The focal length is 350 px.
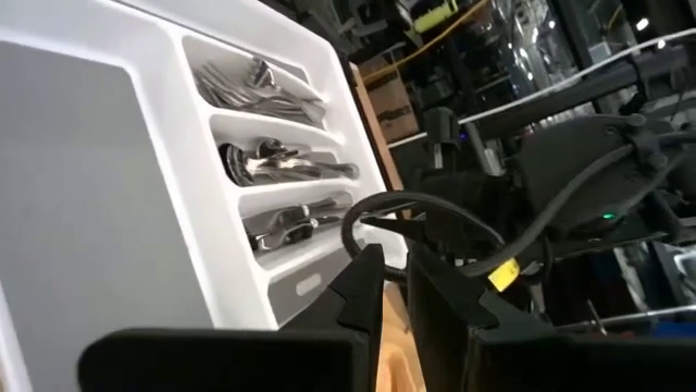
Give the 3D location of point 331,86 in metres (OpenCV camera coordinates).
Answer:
(-0.026, -0.150, 0.467)

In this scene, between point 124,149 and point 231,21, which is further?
point 231,21

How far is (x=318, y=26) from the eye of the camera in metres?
2.685

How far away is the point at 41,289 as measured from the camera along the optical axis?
161mm

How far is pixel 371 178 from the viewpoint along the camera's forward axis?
458mm

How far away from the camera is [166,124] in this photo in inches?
9.30

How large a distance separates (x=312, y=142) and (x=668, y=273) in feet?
10.338

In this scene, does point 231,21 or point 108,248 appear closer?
point 108,248

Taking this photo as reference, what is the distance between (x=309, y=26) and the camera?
2.609 meters

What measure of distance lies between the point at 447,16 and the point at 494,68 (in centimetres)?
139.8

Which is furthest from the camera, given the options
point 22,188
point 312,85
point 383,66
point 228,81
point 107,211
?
point 383,66

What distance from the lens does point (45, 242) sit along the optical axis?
0.553ft

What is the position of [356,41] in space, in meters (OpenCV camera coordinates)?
(0.038, -1.169, 2.602)

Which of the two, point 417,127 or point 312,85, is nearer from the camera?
point 312,85

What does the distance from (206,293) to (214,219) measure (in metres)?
0.050

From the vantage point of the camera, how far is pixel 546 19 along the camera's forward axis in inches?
120.95

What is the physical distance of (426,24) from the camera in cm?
215.7

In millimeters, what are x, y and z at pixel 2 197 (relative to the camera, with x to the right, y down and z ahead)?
(-160, -1, 160)

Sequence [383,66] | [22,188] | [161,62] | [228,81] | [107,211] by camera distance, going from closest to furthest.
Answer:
[22,188] → [107,211] → [161,62] → [228,81] → [383,66]

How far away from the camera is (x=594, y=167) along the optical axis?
19.0 cm

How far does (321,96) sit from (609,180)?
33.2cm

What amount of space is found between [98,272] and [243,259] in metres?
0.076

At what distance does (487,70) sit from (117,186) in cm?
363.7
